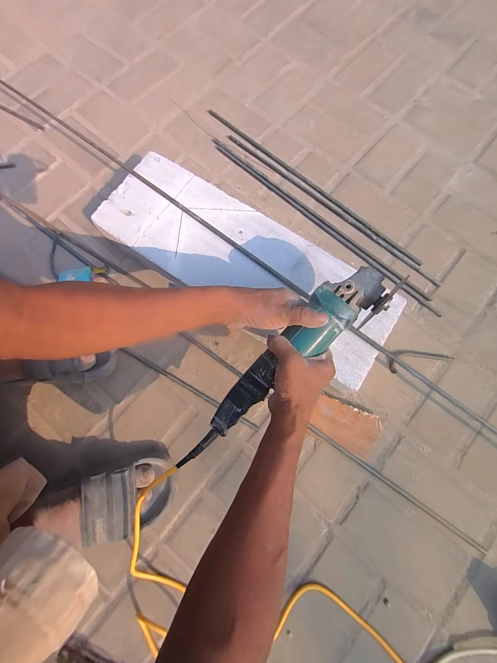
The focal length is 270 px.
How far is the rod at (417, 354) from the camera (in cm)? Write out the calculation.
Edges: (390, 371), (451, 356)
True size ≈ 12.8 cm
Size in the image = sqrt((451 - 390)^2 + (371 - 356)^2) = 63 px
Depth = focal length * true size / size in the image = 270 * 12.8 / 63 = 54.9 cm
